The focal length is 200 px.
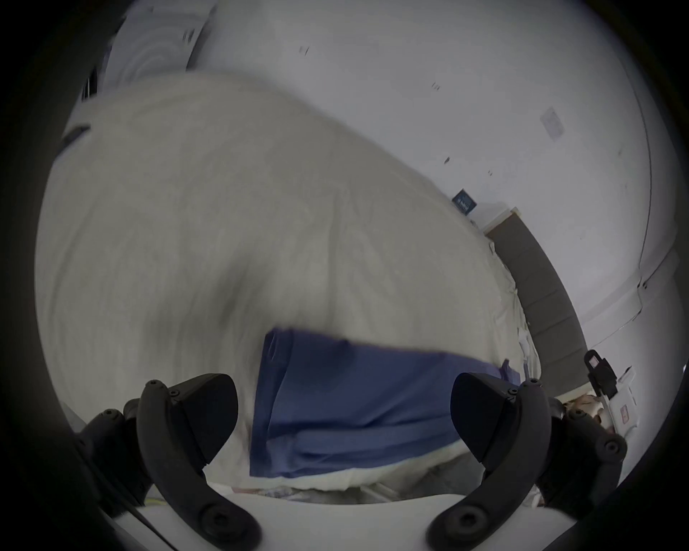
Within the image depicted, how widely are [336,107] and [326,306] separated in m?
1.076

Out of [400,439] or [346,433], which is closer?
[346,433]

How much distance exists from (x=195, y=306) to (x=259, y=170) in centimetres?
22.6

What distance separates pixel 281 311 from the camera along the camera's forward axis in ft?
0.615

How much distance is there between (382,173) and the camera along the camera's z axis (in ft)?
1.862

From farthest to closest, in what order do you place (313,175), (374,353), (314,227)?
(313,175)
(314,227)
(374,353)

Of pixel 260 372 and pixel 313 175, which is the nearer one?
pixel 260 372

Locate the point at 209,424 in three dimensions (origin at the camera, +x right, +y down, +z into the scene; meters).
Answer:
(-0.051, 0.056, 0.052)

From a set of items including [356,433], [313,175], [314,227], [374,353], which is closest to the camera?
[356,433]

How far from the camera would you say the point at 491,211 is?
1.159m

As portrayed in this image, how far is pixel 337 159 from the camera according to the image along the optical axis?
0.434m

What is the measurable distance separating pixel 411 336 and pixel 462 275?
34.7 centimetres

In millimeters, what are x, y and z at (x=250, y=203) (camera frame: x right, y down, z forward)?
(-120, -92, 228)

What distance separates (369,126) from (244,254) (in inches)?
41.53

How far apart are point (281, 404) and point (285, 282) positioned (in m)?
0.118

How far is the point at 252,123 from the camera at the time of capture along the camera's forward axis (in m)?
0.328

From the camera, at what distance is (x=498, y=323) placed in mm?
539

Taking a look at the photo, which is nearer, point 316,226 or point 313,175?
point 316,226

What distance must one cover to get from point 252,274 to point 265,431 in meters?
0.145

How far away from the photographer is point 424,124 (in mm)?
827

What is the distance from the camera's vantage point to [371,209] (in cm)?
38.8

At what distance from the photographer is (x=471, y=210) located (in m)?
1.183

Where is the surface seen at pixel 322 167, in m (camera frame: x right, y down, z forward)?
(-0.045, -0.219, 0.370)
